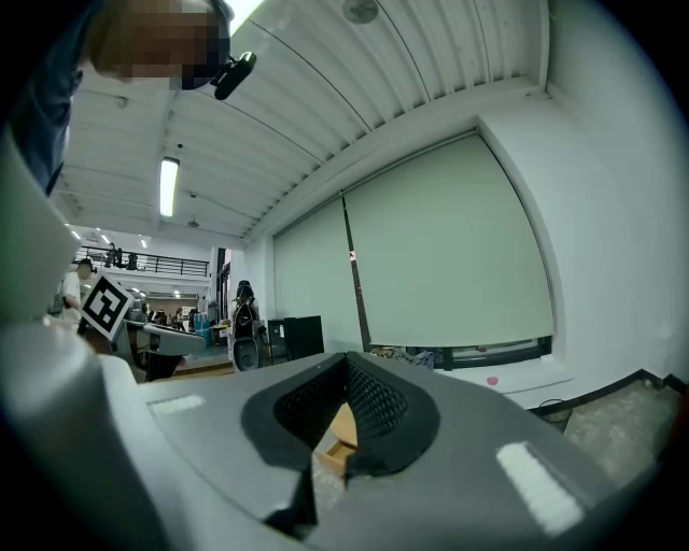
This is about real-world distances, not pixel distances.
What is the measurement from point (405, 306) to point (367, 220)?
991 mm

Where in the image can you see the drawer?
(336, 453)

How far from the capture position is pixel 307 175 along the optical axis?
2006mm

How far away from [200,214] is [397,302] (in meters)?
3.374

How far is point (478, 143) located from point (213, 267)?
30.054 ft

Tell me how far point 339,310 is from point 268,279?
158.8 cm

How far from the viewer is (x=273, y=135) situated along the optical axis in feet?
4.261

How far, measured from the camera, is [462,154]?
112.7cm

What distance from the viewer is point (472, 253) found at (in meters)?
1.102

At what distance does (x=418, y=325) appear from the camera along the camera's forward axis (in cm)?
135.6

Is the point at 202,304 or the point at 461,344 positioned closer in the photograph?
the point at 461,344

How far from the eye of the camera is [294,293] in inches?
95.30

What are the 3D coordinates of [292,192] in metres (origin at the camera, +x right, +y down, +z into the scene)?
(-0.824, -1.191, 2.204)

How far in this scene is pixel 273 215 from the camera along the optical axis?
2502mm

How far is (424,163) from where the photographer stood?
4.452 ft

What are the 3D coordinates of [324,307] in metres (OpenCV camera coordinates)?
(-0.295, 0.447, 2.028)

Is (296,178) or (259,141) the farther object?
(296,178)
